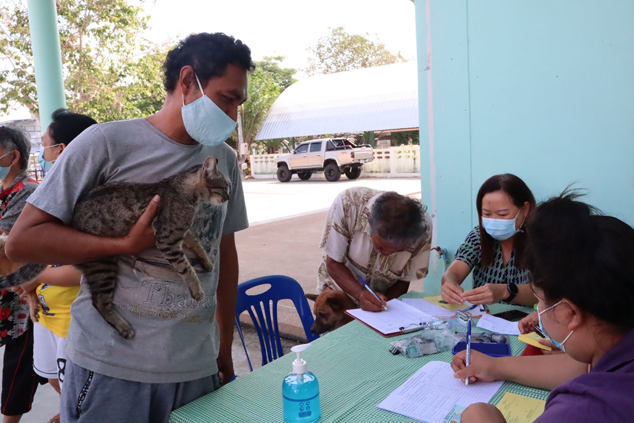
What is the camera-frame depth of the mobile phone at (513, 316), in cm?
247.9
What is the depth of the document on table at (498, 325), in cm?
232.2
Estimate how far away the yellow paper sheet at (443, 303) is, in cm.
264.6
